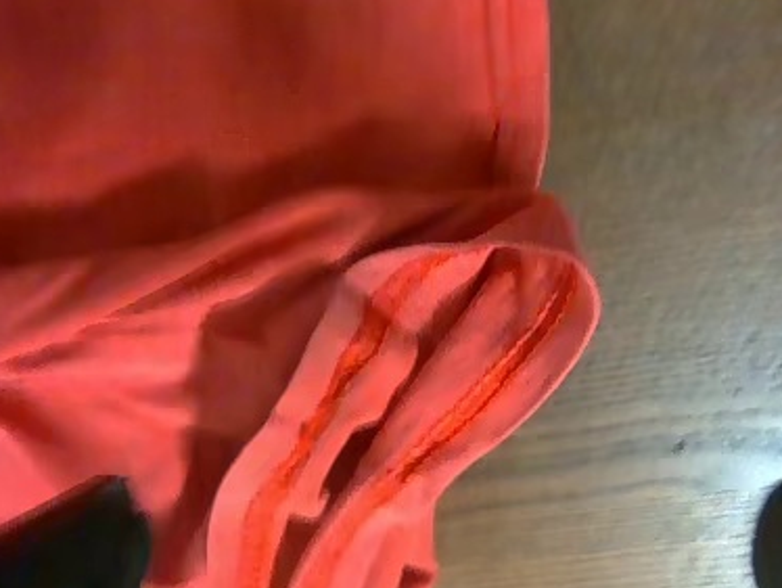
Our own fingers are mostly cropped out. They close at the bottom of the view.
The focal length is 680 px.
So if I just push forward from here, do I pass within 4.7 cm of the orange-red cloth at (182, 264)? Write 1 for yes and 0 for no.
0

